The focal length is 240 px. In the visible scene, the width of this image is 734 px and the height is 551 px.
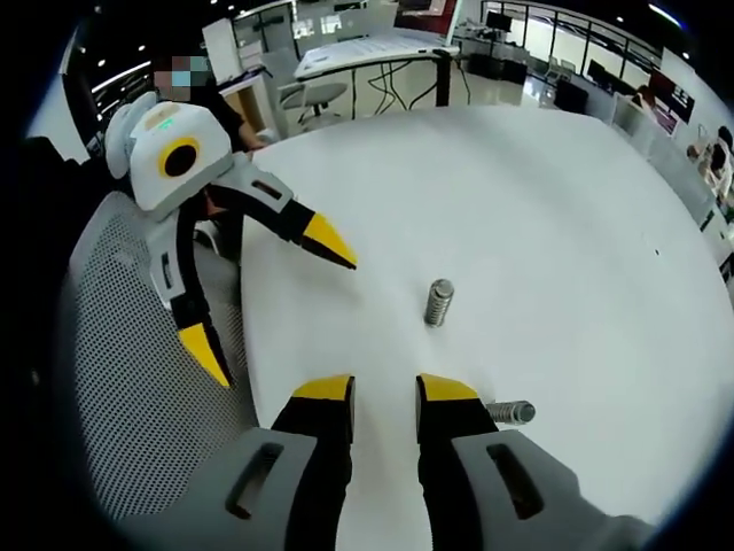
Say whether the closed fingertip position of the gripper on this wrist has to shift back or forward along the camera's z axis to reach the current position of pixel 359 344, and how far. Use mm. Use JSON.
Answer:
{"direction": "forward", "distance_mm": 62}

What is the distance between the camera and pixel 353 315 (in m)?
0.202

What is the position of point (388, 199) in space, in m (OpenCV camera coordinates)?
(0.014, -0.085, 0.276)

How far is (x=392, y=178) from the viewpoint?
0.296 metres

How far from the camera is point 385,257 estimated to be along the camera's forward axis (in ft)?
0.757

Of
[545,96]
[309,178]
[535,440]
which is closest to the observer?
[535,440]

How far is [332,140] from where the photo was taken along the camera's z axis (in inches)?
14.67

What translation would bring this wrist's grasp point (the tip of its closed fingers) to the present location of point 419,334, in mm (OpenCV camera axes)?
(30, -12, 63)

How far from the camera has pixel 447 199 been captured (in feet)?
0.882

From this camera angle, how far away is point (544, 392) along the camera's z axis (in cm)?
14.7

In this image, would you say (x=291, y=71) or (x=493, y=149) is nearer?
(x=493, y=149)

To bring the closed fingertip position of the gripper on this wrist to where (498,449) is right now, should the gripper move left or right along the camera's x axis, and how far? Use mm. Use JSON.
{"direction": "right", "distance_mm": 31}

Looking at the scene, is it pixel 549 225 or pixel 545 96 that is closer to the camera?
pixel 549 225

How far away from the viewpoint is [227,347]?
0.187 meters

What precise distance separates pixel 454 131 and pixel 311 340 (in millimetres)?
403

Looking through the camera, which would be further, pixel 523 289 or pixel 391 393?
pixel 523 289

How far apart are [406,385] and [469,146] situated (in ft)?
1.170

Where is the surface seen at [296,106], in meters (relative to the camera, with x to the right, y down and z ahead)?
(-0.641, -1.333, 1.557)

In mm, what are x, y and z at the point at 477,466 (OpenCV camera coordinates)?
(25, 48, 42)

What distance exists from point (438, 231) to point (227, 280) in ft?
0.750

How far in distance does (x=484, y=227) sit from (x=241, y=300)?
271 mm

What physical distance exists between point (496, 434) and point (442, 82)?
66.7 centimetres

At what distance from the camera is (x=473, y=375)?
0.541 feet

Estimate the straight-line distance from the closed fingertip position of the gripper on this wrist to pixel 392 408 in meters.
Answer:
0.051

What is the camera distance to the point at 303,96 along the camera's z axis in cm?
152.4

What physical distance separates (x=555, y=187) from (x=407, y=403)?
1.157ft

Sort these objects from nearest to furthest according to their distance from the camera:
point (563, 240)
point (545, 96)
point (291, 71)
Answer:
point (563, 240)
point (291, 71)
point (545, 96)
